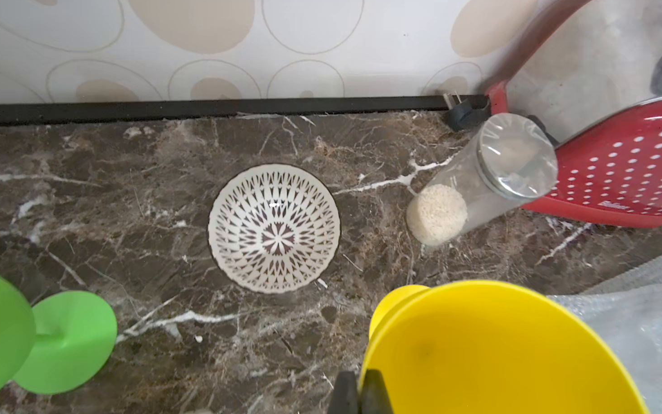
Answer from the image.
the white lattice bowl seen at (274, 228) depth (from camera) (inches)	12.4
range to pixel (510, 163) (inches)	8.5
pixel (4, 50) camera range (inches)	12.0
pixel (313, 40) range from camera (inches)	13.7
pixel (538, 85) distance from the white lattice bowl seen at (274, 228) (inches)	13.5
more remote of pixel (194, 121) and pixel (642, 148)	pixel (194, 121)
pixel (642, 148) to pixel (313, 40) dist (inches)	13.6
